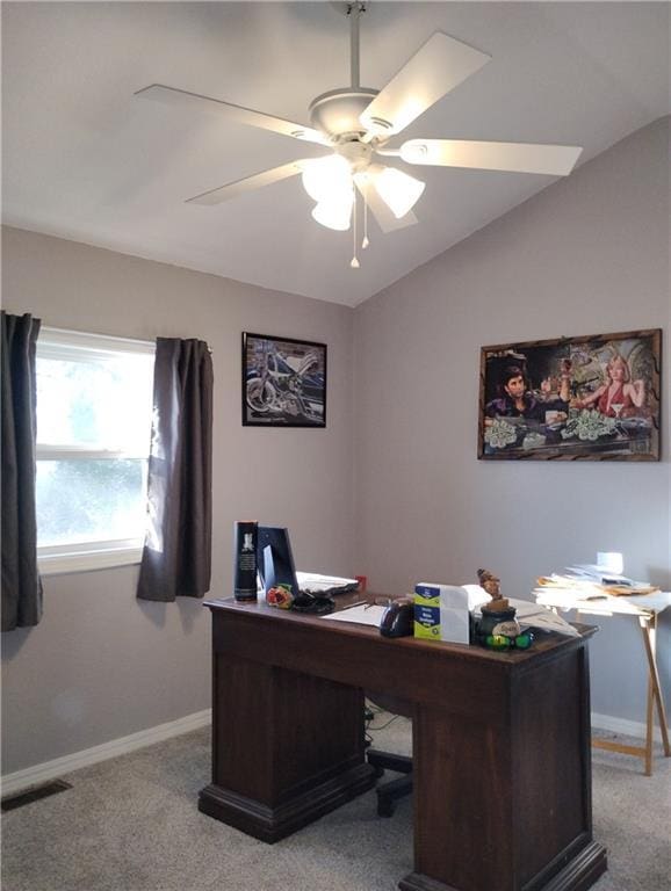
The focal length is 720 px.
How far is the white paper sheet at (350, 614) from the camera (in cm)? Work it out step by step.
Endpoints: (322, 617), (378, 627)
Real size ≈ 20.2 cm
Size in pixels = √((378 − 322)² + (627 − 617)²) = 57 px
Distance = focal length × real size ÷ size in pixels = 720 × 20.2 ÷ 57 = 255.2 cm
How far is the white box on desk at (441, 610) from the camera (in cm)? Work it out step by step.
Endpoints: (441, 584), (441, 641)
Real size ≈ 17.3 cm
Size in pixels = 641 − 584 = 57 px
Distance = focal length × real size ÷ size in pixels = 720 × 17.3 ÷ 57 = 218.5 cm
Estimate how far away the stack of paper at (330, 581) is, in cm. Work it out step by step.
Endpoints: (296, 580), (358, 585)
Real size ≈ 24.9 cm
Size in pixels = √((358 − 296)² + (585 − 580)²) = 62 px
Distance = focal length × real size ÷ size in pixels = 720 × 24.9 ÷ 62 = 289.2 cm
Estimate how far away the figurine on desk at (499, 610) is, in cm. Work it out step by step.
Endpoints: (478, 570), (528, 648)
Real size ≈ 27.1 cm
Size in pixels = √((528 − 478)² + (648 − 570)²) = 93 px
Distance = focal length × real size ÷ size in pixels = 720 × 27.1 ÷ 93 = 209.8 cm
